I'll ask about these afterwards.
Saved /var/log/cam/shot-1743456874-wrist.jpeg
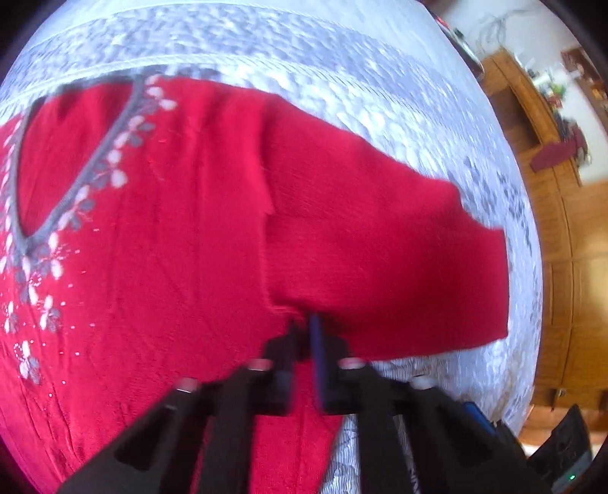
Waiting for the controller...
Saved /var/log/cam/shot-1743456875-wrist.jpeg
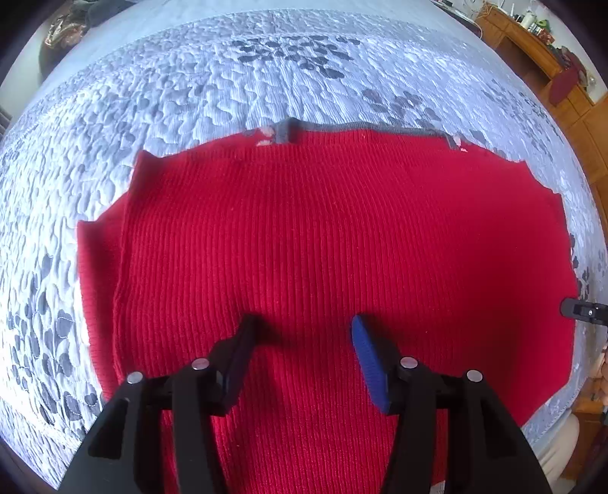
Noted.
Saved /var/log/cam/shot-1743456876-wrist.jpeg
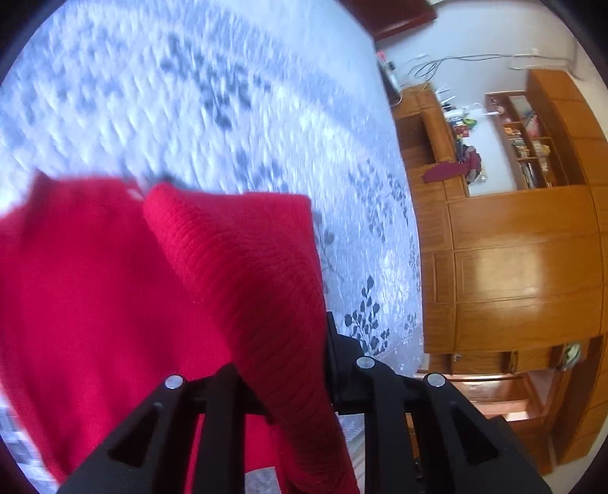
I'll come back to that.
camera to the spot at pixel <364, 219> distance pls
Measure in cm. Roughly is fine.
42
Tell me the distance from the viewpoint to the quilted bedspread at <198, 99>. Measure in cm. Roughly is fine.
18
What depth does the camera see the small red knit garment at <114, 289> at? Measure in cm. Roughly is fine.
10
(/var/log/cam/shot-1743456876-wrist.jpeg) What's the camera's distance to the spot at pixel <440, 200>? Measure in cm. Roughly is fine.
138
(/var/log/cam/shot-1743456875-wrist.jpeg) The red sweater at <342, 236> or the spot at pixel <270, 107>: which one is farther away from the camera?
spot at pixel <270, 107>
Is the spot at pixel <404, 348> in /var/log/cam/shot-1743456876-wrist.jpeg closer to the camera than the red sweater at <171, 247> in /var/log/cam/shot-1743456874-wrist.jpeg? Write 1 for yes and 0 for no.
0
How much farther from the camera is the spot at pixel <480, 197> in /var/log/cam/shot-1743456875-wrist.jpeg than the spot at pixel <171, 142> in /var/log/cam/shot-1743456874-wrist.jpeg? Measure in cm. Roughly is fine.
2
